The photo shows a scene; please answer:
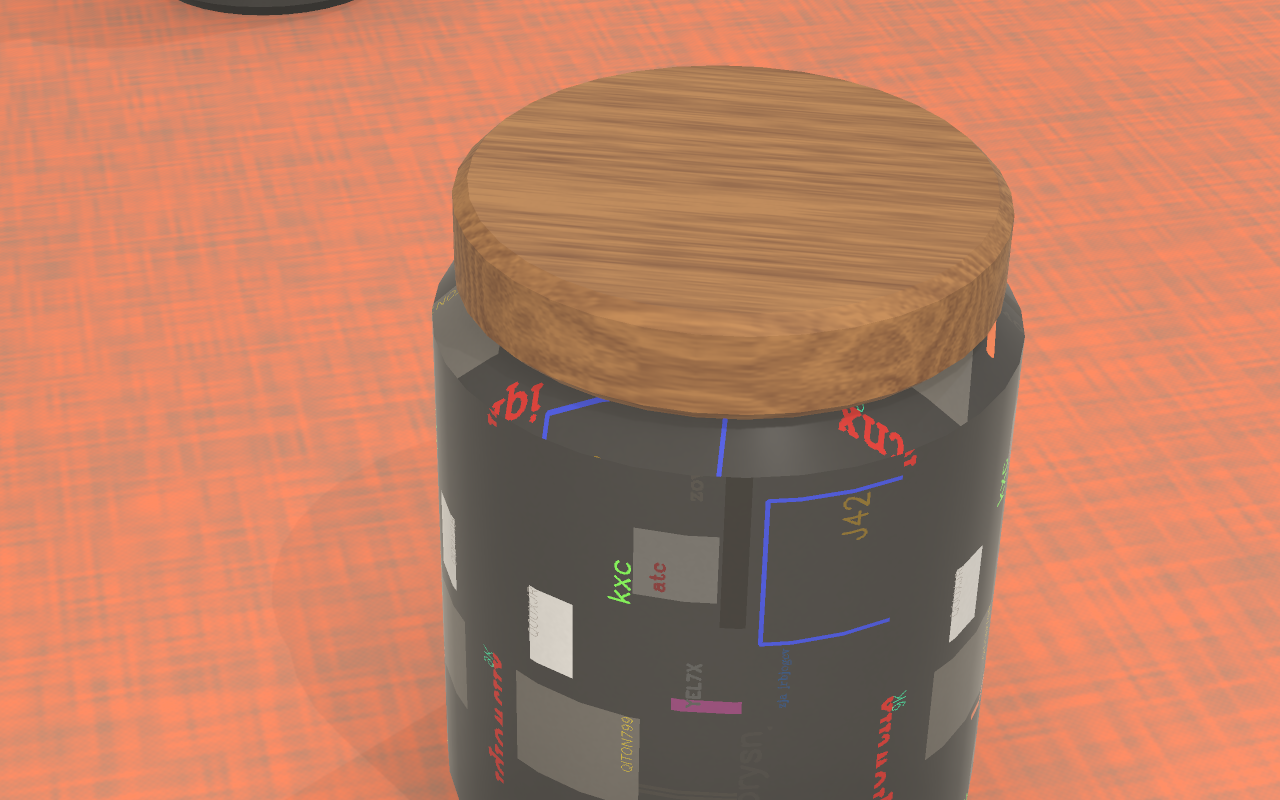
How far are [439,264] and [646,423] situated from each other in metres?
0.212

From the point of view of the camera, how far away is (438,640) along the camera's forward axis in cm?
39.1

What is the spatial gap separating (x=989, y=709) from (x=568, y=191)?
0.405ft

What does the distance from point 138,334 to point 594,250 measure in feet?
0.657

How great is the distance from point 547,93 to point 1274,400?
195mm

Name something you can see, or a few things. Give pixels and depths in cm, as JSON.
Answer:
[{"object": "jar", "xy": [722, 442], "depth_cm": 28.8}]

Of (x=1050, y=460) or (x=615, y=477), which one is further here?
(x=1050, y=460)

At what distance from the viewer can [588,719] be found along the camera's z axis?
314 millimetres

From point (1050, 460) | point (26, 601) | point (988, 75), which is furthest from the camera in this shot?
point (988, 75)

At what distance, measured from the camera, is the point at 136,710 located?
0.375 metres

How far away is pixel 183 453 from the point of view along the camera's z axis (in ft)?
1.428

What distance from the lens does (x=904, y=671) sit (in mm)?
314

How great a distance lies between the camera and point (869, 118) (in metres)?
0.325

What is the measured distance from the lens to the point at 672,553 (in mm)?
295

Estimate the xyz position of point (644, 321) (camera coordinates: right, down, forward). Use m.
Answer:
(0.001, -0.009, 0.282)

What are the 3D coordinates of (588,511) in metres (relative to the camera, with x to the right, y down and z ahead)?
(-0.006, 0.014, 0.296)

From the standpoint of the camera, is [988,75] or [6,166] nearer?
[6,166]

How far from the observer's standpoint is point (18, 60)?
1.891ft
